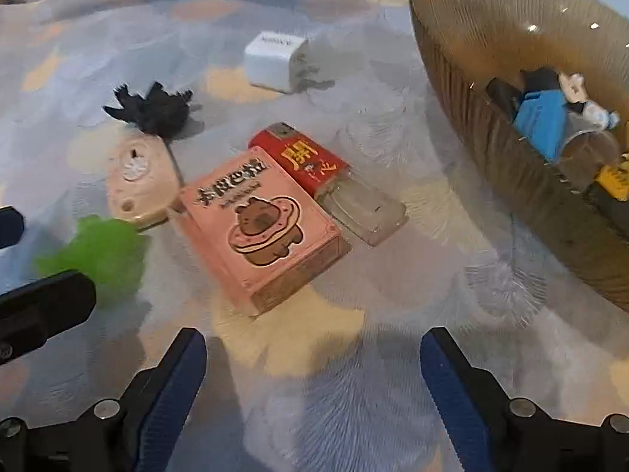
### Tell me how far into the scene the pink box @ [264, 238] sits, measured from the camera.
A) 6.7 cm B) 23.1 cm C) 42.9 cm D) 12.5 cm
D

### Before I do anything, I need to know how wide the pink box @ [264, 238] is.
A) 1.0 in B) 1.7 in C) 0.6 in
B

